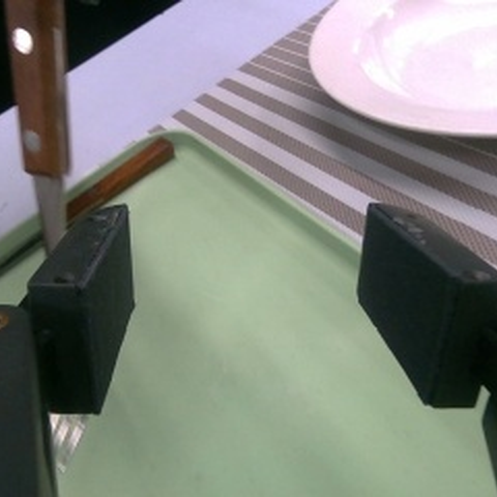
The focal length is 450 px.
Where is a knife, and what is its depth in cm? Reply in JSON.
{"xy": [40, 38], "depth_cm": 11.9}
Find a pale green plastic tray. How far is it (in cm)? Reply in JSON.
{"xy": [261, 404], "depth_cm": 18.6}
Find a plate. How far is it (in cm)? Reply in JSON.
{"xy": [462, 67], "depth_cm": 26.8}
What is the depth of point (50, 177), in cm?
13.3
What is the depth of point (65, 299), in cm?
7.4
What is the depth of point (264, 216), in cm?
25.1
